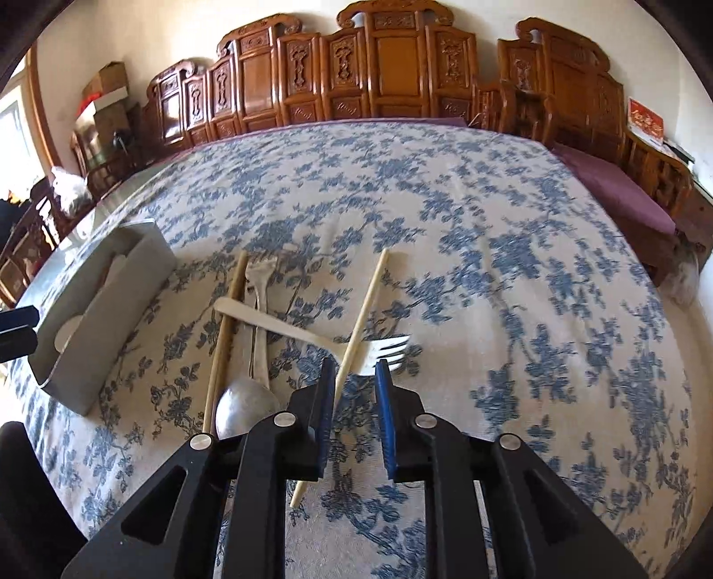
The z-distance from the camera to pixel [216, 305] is 19.4cm.
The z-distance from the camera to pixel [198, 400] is 15.1cm.
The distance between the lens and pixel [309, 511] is 10.6cm.
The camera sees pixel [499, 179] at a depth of 31.0cm.
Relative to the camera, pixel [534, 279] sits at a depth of 19.0cm.
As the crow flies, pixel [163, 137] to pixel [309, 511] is 211.1cm.
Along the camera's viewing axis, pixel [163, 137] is 127.5cm out.
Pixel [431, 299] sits 18.9cm from the camera.
